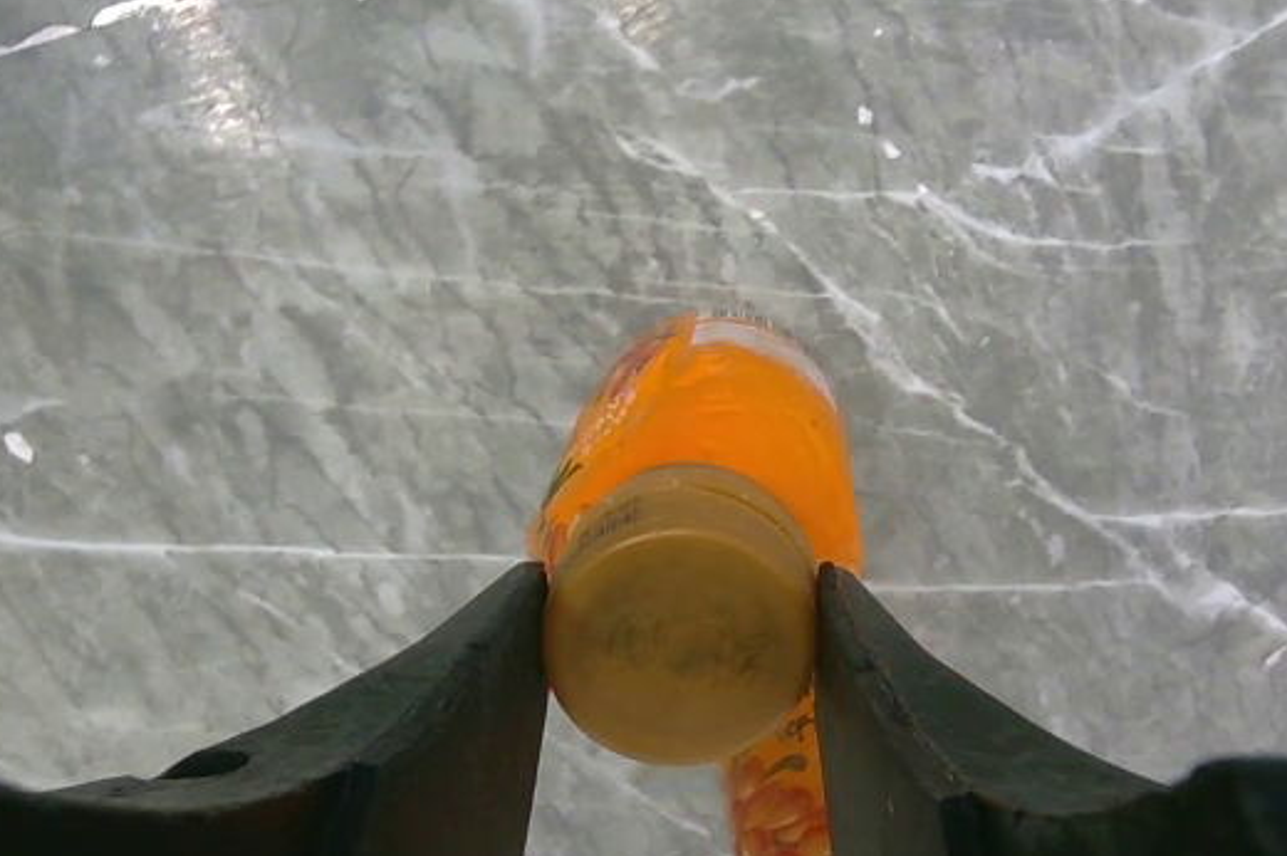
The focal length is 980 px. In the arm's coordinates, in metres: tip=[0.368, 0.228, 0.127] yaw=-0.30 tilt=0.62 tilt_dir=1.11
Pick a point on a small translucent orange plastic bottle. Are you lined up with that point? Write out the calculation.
Small translucent orange plastic bottle: at (699, 505)
Going straight down, the gripper lands at: (679, 590)
Gap right in the picture: about 0.003 m
Gap up in the picture: about 0.015 m
Picture right, in the arm's axes = (cos(yaw), sin(yaw)) = (cos(-0.30), sin(-0.30)) = (0.955, -0.296)
Picture up, in the arm's axes = (-sin(yaw), cos(yaw)) = (0.296, 0.955)
Move = gap right * picture right + gap up * picture up = 0.003 * (0.955, -0.296) + 0.015 * (0.296, 0.955) = (0.007, 0.013) m
Target = tip + move = (0.368, 0.228) + (0.007, 0.013) = (0.375, 0.241) m
Distance to move = sqrt(0.007^2 + 0.013^2) = 0.015 m
Lined up (within 0.02 m)? 0.015 < 0.02, so yes
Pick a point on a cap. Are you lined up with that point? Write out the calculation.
Cap: at (681, 599)
Going straight down, the gripper lands at: (679, 590)
Gap right in the picture: about 0.000 m
Gap up in the picture: about 0.004 m
Picture right, in the arm's axes = (cos(yaw), sin(yaw)) = (cos(-0.30), sin(-0.30)) = (0.955, -0.296)
Picture up, in the arm's axes = (-sin(yaw), cos(yaw)) = (0.296, 0.955)
Move = gap right * picture right + gap up * picture up = 0.000 * (0.955, -0.296) + 0.004 * (0.296, 0.955) = (0.001, 0.004) m
Target = tip + move = (0.368, 0.228) + (0.001, 0.004) = (0.369, 0.232) m
Distance to move = sqrt(0.001^2 + 0.004^2) = 0.004 m
Lined up (within 0.02 m)? 0.004 < 0.02, so yes
